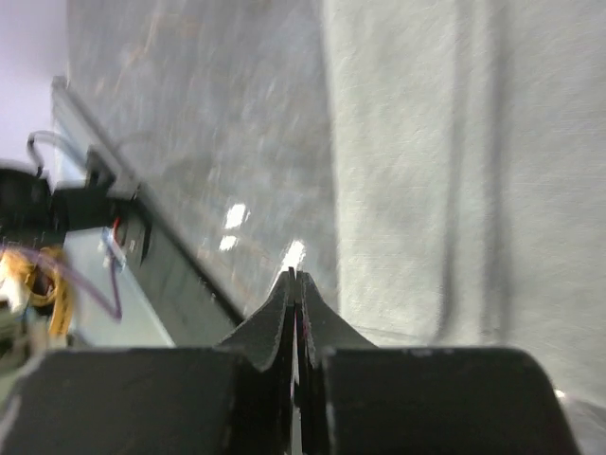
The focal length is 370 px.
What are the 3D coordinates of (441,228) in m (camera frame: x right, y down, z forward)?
(0.069, 0.000, 0.181)

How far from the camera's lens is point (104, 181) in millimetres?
481

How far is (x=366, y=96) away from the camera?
196 mm

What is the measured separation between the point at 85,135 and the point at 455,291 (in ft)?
1.866

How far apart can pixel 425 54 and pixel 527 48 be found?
0.142 feet

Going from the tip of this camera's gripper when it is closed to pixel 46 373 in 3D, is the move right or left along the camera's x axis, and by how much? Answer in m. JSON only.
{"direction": "left", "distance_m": 0.021}

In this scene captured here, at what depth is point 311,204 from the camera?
0.791 ft

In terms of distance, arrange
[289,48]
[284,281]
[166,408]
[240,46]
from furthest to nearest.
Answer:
[240,46]
[289,48]
[284,281]
[166,408]

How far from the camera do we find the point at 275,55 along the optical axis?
24.2 cm

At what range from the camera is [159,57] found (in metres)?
0.352

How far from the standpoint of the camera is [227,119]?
29.1cm

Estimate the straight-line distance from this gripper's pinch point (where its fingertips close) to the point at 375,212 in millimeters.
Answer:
77

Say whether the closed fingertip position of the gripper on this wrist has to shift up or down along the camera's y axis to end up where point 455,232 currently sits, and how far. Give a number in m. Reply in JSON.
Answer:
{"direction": "up", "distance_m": 0.019}

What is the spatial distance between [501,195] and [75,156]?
64.7cm

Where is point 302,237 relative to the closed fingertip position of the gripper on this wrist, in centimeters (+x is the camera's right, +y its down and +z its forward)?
(0.3, -1.5, 10.2)

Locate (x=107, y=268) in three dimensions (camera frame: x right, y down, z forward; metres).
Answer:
(-0.301, 0.062, 0.571)

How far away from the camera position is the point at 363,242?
21.6 centimetres

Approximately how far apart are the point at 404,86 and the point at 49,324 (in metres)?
0.909

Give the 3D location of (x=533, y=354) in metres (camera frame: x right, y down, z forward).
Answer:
(0.101, 0.055, 0.160)

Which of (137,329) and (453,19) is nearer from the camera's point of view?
(453,19)

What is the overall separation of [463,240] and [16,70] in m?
0.732

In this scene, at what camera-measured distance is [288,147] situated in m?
0.247

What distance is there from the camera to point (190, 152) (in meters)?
0.339

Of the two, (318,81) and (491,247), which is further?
(318,81)

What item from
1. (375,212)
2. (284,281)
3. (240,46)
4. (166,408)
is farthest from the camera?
(240,46)

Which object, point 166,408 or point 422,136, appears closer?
point 166,408

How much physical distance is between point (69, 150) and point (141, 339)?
352 millimetres
